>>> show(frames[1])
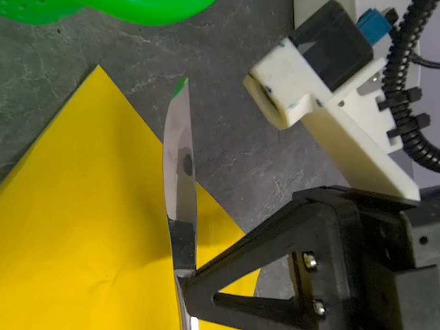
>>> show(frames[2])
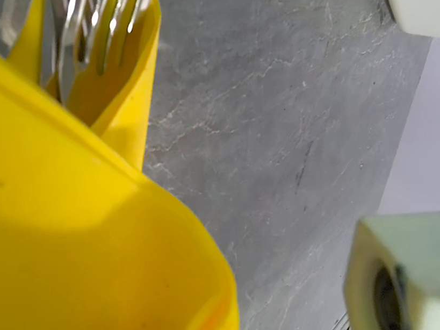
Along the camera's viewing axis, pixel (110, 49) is 97 mm out.
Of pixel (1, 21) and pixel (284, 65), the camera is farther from pixel (284, 65).
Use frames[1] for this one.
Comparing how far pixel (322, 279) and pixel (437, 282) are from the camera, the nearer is pixel (437, 282).
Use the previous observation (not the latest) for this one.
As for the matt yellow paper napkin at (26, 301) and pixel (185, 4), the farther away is the matt yellow paper napkin at (26, 301).
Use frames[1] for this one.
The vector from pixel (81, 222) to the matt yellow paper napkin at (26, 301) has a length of 47 mm.
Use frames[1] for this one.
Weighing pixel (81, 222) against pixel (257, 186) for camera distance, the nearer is pixel (81, 222).
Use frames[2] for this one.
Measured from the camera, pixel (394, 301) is 87 mm away.
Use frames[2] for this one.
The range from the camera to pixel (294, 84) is 212 mm.
